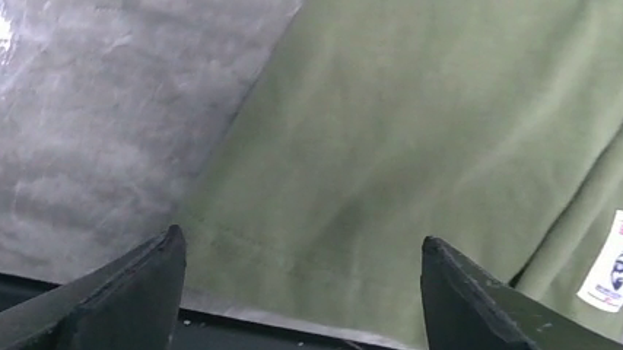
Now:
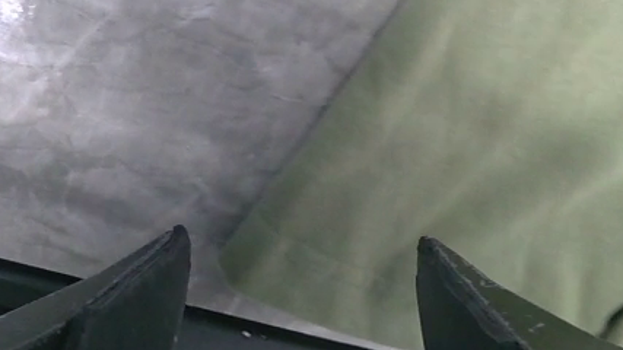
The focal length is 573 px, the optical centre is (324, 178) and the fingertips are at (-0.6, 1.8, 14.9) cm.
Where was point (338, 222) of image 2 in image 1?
[257, 212]
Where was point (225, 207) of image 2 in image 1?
[157, 207]
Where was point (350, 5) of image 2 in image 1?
[249, 27]
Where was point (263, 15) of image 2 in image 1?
[175, 39]
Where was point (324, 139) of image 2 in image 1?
[237, 141]
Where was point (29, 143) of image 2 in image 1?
out of view
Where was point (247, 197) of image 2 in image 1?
[175, 196]
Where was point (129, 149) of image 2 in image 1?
[68, 160]
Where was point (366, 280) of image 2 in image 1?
[288, 264]
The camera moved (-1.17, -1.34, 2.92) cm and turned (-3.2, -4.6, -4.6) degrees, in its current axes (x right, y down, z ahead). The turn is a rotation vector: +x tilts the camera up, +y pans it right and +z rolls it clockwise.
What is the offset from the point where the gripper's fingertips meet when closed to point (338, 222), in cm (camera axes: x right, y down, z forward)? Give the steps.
Same point in image 1: (257, 212)
Lens distortion: small
Corrected for the turn = (257, 212) rotated by (3.2, 4.6, 4.6) degrees = (302, 176)
Disparity in y = 176 - 222 = -46 px
Pixels from centre = 176 - 178 = -2 px
Depth = (focal length · move down - pixels from centre · move ahead) / disparity = (573 · (-1.34) - (-2) · 2.92) / (-46) = (-767.82 - (-5.84)) / (-46) = -761.98 / (-46) = 16.6 cm
Right of the camera = (x - centre x) · depth / focal length = (338 - 324) · 16.6 / 573 = 0.4 cm
Down from the camera = (y - centre y) · depth / focal length = (222 - 178) · 16.6 / 573 = 1.3 cm
Offset = (right, down, depth) - fingertips = (0.4, 1.3, 16.6) - (-0.6, 1.8, 14.9) = (1.0, -0.5, 1.7) cm
Between the fingers? maybe
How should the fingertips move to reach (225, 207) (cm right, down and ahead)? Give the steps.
Same point in image 1: (157, 207)
Lens distortion: small
Corrected for the turn = (157, 207) rotated by (3.2, 4.6, 4.6) degrees = (205, 163)
Disparity in y = 163 - 207 = -44 px
Pixels from centre = 163 - 178 = -15 px
Depth = (focal length · move down - pixels from centre · move ahead) / disparity = (573 · (-1.34) - (-15) · 2.92) / (-44) = (-767.82 - (-43.8)) / (-44) = -724.02 / (-44) = 16.5 cm
Right of the camera = (x - centre x) · depth / focal length = (225 - 324) · 16.5 / 573 = -2.9 cm
Down from the camera = (y - centre y) · depth / focal length = (207 - 178) · 16.5 / 573 = 0.8 cm
Offset = (right, down, depth) - fingertips = (-2.9, 0.8, 16.5) - (-0.6, 1.8, 14.9) = (-2.3, -1.0, 1.6) cm
Between the fingers? no
